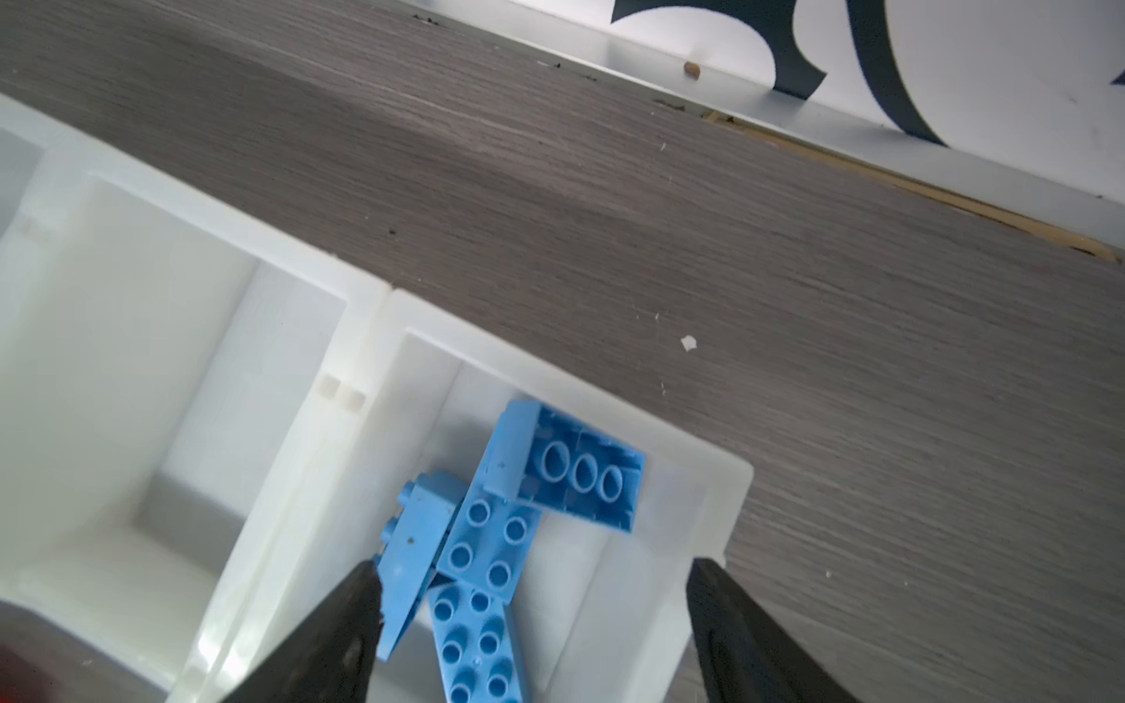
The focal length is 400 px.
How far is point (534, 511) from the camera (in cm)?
15.7
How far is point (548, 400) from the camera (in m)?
0.118
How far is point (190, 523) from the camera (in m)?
0.198
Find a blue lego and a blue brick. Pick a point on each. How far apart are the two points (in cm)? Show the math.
Blue lego: at (431, 496), depth ~ 15.9 cm
Blue brick: at (474, 633), depth ~ 16.5 cm
Gap in the image plane ~ 5.8 cm
Depth gap = 16.5 - 15.9 = 0.6 cm
Total distance = sqrt(gap in the image plane**2 + depth gap**2) = sqrt(5.8**2 + 0.6**2) = 5.8 cm
